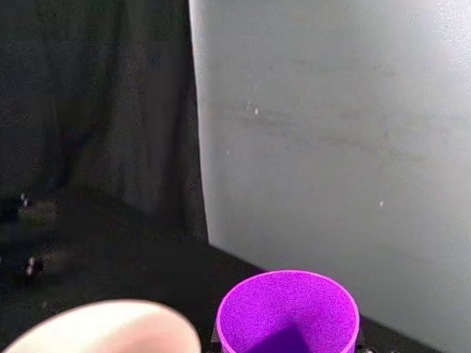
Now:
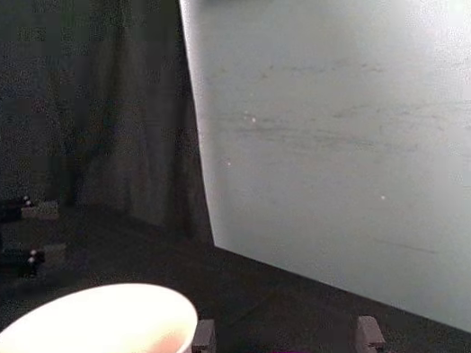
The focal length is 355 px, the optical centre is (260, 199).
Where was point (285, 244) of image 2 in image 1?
[279, 240]
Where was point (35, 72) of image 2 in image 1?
[31, 47]
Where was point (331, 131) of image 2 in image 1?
[335, 132]
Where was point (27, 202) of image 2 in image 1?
[24, 202]
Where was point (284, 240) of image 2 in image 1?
[278, 235]
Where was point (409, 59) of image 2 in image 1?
[422, 68]
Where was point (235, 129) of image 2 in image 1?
[236, 120]
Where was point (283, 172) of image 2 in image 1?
[283, 168]
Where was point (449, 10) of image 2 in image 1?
[468, 21]
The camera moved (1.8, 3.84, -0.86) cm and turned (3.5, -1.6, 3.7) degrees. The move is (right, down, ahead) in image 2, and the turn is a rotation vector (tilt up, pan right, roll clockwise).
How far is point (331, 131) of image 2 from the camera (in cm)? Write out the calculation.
Same point in image 1: (335, 132)
Lens distortion: small
With the camera's turn undone = (335, 132) rotated by (-3.5, 1.6, -3.7) degrees = (341, 149)
Parallax in y = 149 - 131 = 18 px
Pixels from centre = 149 - 199 = -50 px
Depth = (focal length * move down - pixels from centre * move ahead) / parallax = (355 * 3.84 - (-50) * (-0.86)) / 18 = (1363.2 - 43) / 18 = 1320.2 / 18 = 73.3 cm
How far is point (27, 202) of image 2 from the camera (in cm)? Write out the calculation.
Same point in image 1: (24, 202)
Lens distortion: small
With the camera's turn undone = (24, 202) rotated by (-3.5, 1.6, -3.7) degrees = (39, 238)
Parallax in y = 238 - 202 = 36 px
Pixels from centre = 238 - 199 = 39 px
Depth = (focal length * move down - pixels from centre * move ahead) / parallax = (355 * 3.84 - 39 * (-0.86)) / 36 = (1363.2 - (-33.54)) / 36 = 1396.74 / 36 = 38.8 cm
